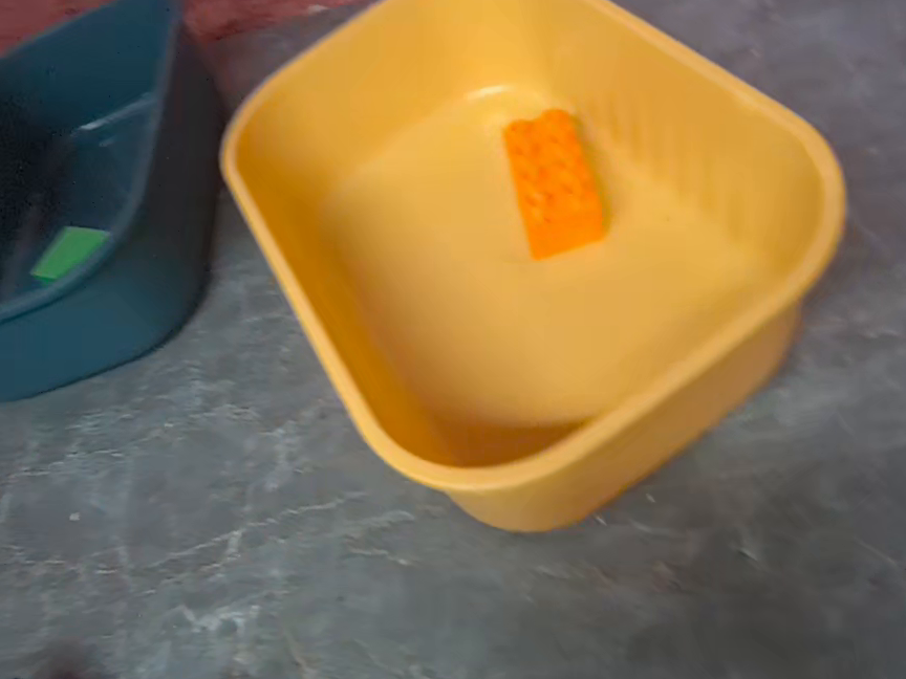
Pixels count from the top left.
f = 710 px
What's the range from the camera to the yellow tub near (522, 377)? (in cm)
Around 27.8 centimeters.

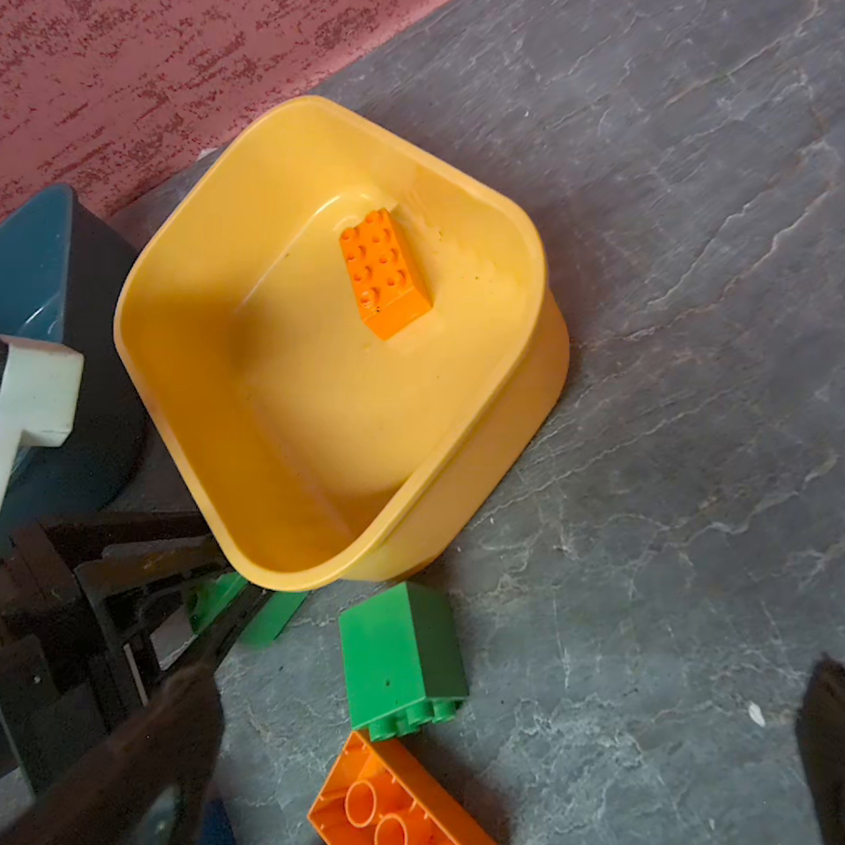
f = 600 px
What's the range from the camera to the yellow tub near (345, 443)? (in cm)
Around 29.6 centimeters.

